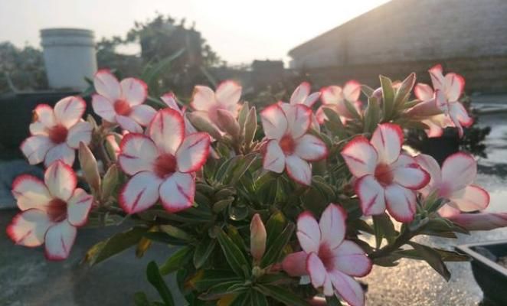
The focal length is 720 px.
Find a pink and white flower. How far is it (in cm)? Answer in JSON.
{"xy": [161, 164], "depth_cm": 45.6}
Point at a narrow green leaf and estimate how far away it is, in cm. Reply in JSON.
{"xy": [114, 245], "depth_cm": 52.7}
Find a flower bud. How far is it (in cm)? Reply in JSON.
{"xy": [89, 167], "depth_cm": 48.2}
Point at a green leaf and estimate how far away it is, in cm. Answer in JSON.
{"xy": [439, 251], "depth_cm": 53.2}
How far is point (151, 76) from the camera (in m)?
0.725
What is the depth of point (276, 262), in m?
0.503
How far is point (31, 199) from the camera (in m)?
0.467
